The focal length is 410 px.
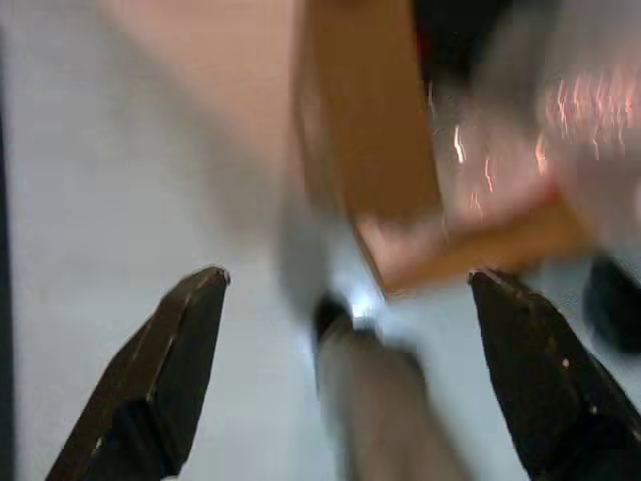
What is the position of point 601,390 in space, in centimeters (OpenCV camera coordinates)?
(4.6, 2.5, 6.8)

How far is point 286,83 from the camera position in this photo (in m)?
0.565

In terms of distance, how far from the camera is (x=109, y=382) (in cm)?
6.9

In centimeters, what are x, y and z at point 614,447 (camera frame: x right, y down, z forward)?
(4.9, 3.5, 6.9)

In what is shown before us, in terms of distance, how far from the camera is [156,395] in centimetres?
6.8

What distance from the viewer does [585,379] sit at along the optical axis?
7.0cm

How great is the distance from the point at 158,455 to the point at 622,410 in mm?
80

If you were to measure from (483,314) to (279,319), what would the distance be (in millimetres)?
537

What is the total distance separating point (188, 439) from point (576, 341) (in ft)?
0.263

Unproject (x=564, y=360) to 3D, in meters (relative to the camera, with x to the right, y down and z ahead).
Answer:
(0.043, 0.022, 0.073)

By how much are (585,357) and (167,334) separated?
0.077m

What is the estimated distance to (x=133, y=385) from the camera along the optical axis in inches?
2.66

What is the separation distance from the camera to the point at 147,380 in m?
0.068

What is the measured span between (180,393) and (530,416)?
0.226 feet

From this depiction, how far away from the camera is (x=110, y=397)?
66mm

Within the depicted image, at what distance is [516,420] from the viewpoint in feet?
0.284

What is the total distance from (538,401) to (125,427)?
74 mm

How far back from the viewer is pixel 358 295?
2.074 feet
